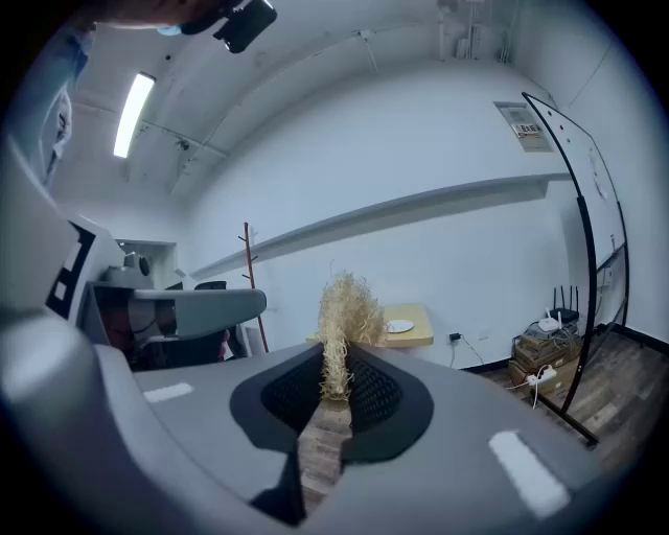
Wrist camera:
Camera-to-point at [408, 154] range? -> ~36.0 inches
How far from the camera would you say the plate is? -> ~25.8 inches
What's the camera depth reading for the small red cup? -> no small red cup visible
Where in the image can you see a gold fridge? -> can't see any gold fridge
